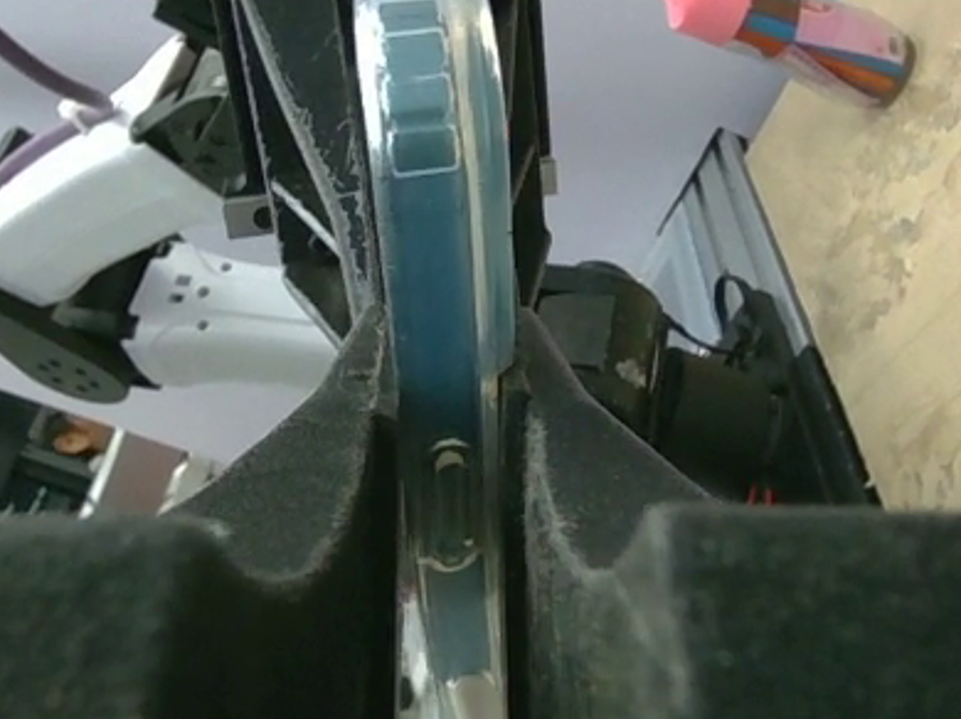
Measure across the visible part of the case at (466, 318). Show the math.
True span: about 1.3 cm
Edge pixels: (389, 325), (514, 314)
Span in pixels = sqrt((514 - 389)^2 + (325 - 314)^2) = 125 px
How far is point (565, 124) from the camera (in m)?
0.778
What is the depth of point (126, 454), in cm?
130.8
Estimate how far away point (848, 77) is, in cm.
55.4
